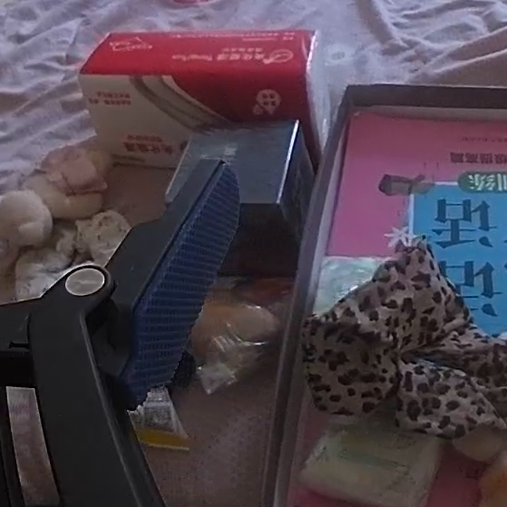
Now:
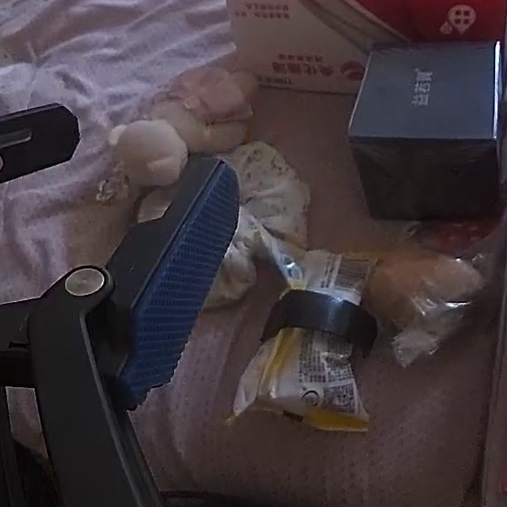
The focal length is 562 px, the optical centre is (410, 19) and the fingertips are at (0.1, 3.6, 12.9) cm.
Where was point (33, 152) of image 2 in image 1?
out of view
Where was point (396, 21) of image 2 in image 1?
[216, 105]
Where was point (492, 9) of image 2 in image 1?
[293, 92]
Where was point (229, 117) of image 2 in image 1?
[85, 189]
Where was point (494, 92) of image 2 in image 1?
[284, 165]
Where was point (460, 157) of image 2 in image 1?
[253, 219]
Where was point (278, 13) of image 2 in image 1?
[122, 100]
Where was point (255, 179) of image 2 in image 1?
[104, 240]
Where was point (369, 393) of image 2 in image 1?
[186, 416]
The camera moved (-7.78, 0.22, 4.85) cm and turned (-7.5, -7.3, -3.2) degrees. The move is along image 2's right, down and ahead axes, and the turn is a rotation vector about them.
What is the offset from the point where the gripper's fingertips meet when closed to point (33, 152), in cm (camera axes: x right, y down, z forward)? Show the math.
Same point in image 1: out of view, so can't triangulate
Depth ≈ 13.4 cm
Right of the camera ≈ -11.0 cm
Down from the camera ≈ 3.9 cm
From the fingertips = (right, down, depth) - fingertips = (-11.0, 3.9, 13.4) - (0.1, 3.6, 12.9) = (-11.1, 0.3, 0.5) cm
Between the fingers? no
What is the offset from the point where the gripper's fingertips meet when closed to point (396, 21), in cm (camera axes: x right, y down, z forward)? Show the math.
Same point in image 1: (216, 105)
Lens distortion: too large to triangulate
Depth ≈ 33.0 cm
Right of the camera = (x - centre x) * depth / focal length = (396 - 410) * 33.0 / 562 = -0.8 cm
Down from the camera = (y - centre y) * depth / focal length = (21 - 19) * 33.0 / 562 = 0.1 cm
From the fingertips = (right, down, depth) - fingertips = (-0.8, 0.1, 33.0) - (0.1, 3.6, 12.9) = (-0.9, -3.5, 20.1) cm
Between the fingers? no
